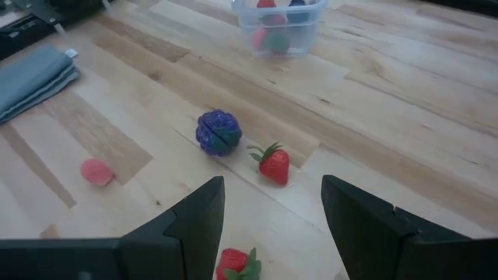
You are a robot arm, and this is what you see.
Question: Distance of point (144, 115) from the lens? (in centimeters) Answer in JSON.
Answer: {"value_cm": 34}

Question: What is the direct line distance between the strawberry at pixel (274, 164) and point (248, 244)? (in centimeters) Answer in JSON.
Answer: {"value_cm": 8}

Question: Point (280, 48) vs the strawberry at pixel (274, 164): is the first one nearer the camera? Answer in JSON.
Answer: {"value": false}

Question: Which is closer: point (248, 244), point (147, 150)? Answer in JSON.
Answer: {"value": "point (248, 244)"}

